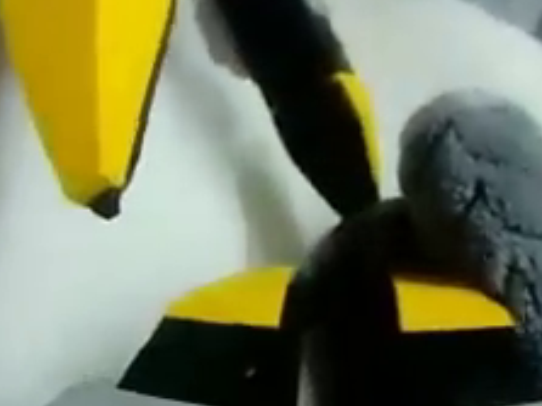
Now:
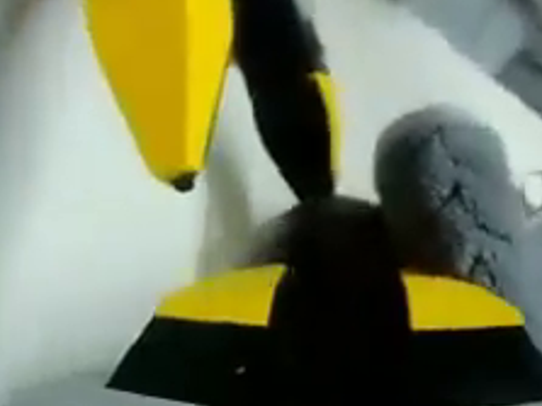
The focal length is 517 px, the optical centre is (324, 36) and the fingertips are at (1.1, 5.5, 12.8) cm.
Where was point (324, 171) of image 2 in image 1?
[365, 178]
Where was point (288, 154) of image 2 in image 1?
[316, 165]
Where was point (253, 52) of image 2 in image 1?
[262, 57]
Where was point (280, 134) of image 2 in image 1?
[305, 145]
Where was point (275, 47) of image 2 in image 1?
[285, 48]
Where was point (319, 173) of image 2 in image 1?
[359, 181]
